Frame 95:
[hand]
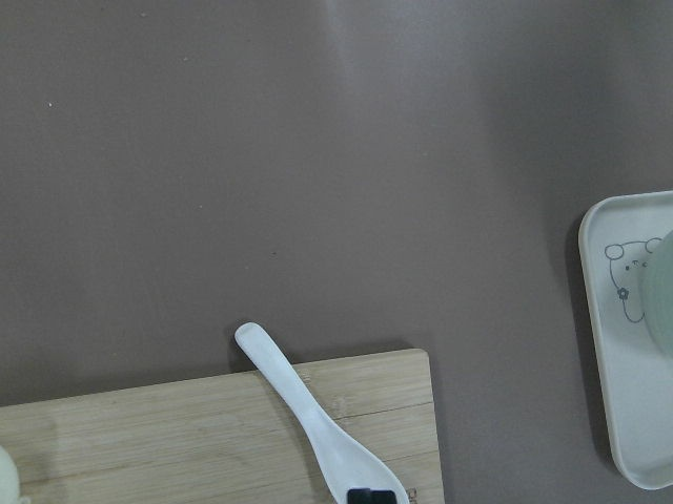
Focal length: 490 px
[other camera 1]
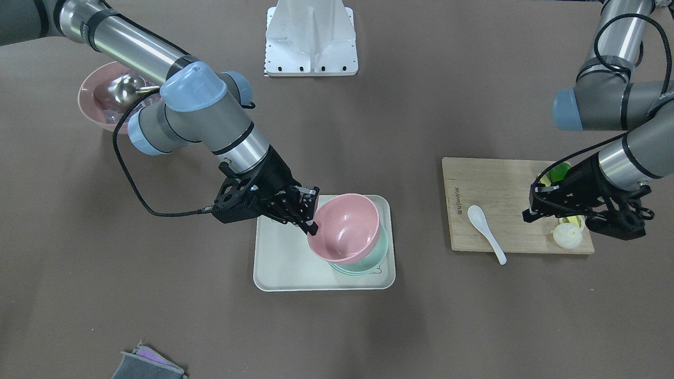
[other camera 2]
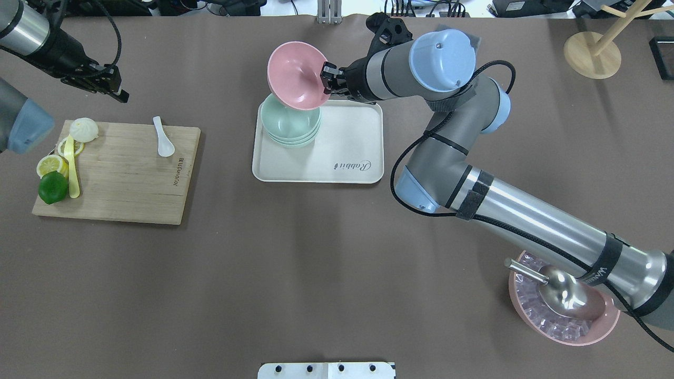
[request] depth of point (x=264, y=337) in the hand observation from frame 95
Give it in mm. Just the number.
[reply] 290
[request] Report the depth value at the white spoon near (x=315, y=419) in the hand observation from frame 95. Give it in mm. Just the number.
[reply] 274
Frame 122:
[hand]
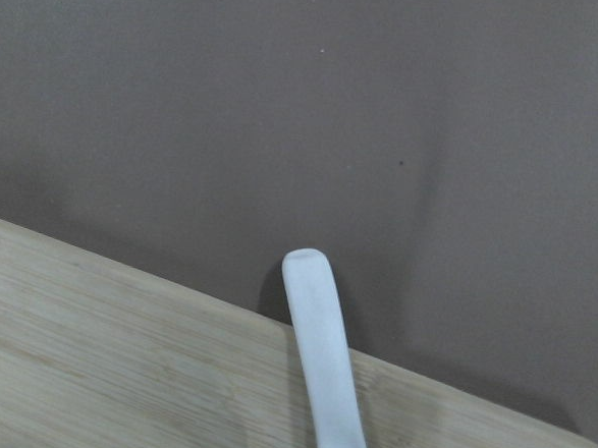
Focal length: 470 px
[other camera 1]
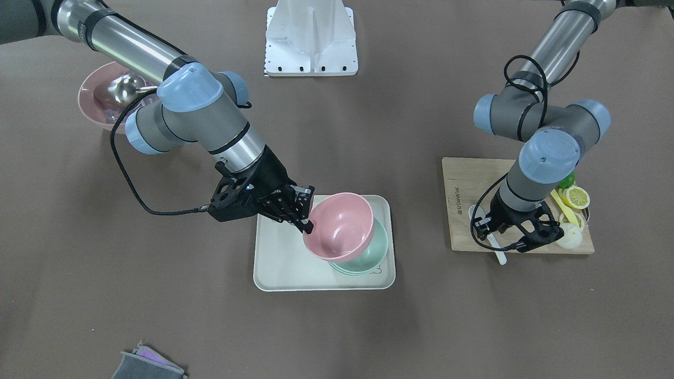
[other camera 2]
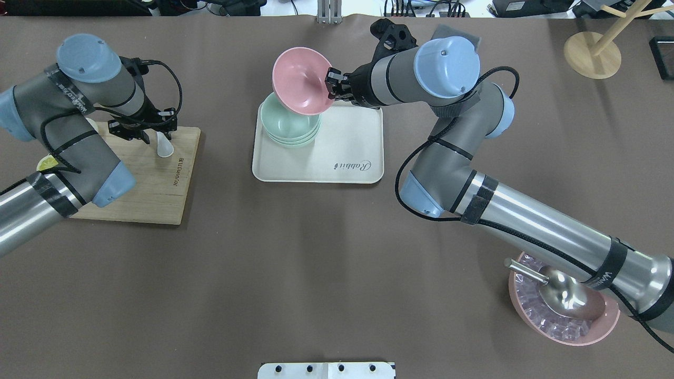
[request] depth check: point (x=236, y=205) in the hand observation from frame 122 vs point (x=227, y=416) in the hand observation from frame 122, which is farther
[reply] point (x=236, y=205) in the hand observation from frame 122
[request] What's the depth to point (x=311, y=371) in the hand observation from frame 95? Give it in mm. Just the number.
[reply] 293
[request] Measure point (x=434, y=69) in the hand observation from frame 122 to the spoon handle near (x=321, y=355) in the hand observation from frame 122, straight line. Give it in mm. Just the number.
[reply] 115
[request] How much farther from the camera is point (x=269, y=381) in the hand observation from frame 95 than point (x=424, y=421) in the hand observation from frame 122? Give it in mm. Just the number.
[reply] 130
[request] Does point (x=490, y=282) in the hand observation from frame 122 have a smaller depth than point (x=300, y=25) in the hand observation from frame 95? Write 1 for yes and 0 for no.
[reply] 1
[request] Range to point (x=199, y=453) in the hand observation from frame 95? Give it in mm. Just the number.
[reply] 271
